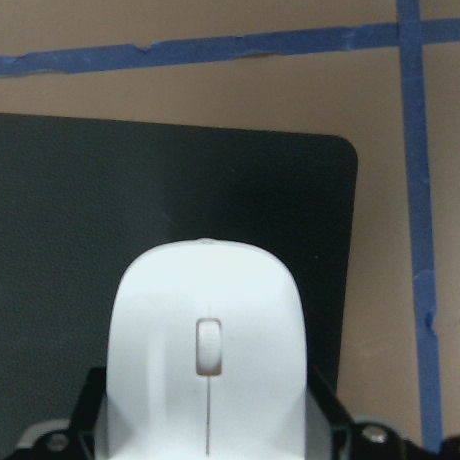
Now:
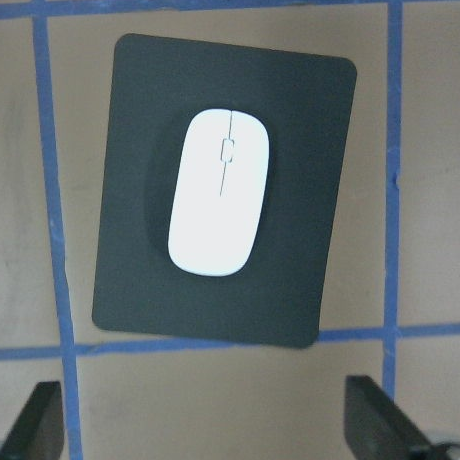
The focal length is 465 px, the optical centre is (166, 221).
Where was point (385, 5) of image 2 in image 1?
[395, 50]
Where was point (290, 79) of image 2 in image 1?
[252, 173]
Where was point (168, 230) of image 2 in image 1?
hidden
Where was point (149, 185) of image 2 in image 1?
[35, 350]
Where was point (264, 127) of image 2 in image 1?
hidden
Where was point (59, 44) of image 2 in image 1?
out of view
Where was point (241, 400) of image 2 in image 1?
out of view
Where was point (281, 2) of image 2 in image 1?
[230, 54]
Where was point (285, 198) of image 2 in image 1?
hidden
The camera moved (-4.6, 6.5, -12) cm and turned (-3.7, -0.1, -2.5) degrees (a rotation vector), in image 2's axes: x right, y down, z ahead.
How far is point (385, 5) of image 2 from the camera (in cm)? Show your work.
Same point in image 1: (395, 50)
Lens distortion: small
Without the rotation = (395, 50) rotated by (3.7, 0.1, 2.5) degrees = (410, 25)
Shift in x = 410 − 385 = 25 px
Pixels from centre = 410 − 166 = 244 px
Depth = (focal length × move right − pixels from centre × move ahead) ÷ shift = (465 × (-4.6) − 244 × (-12)) ÷ 25 = (-2139 − (-2928)) ÷ 25 = 789 ÷ 25 = 31.6 cm
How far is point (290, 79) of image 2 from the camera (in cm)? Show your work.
Same point in image 1: (252, 173)
Lens distortion: small
Without the rotation = (252, 173) rotated by (3.7, 0.1, 2.5) degrees = (256, 146)
Shift in y = 146 − 79 = 67 px
Pixels from centre = 146 − 221 = -75 px
Depth = (focal length × move down − pixels from centre × move ahead) ÷ shift = (465 × 6.5 − (-75) × (-12)) ÷ 67 = (3022.5 − 900) ÷ 67 = 2122.5 ÷ 67 = 31.7 cm
